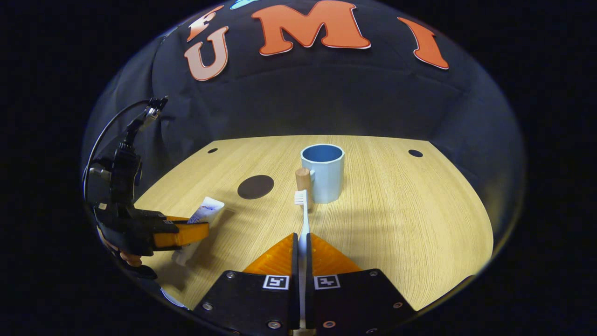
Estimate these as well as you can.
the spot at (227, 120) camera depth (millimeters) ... 567
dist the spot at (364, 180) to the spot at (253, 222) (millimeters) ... 243
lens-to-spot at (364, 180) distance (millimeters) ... 303
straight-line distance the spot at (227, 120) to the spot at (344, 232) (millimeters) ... 645
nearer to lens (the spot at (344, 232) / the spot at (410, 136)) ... spot at (344, 232)
